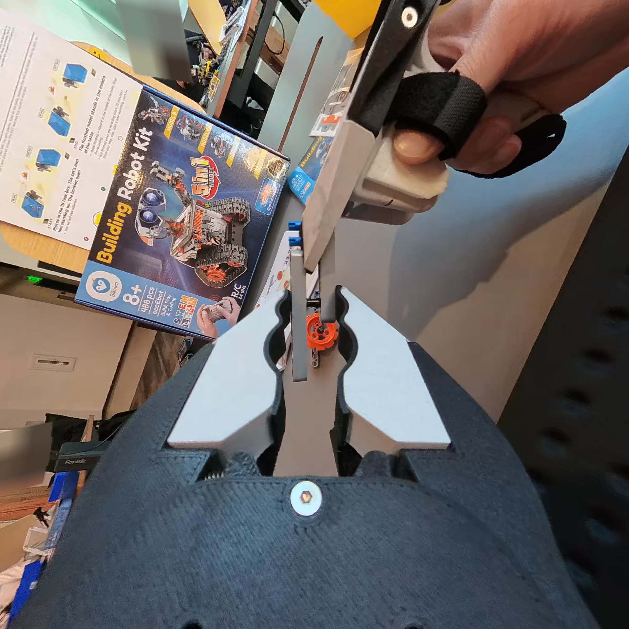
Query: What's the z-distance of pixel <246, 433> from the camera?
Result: About 6.7 centimeters.
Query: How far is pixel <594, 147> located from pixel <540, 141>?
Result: That's roughly 5.5 centimeters.
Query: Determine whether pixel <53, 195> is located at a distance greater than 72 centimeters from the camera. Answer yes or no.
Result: No
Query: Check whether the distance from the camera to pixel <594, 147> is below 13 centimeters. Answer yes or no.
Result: No
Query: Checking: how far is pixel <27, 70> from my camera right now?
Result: Roughly 38.3 centimeters from the viewpoint.
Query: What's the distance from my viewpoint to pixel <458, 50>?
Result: Around 12.4 centimeters.
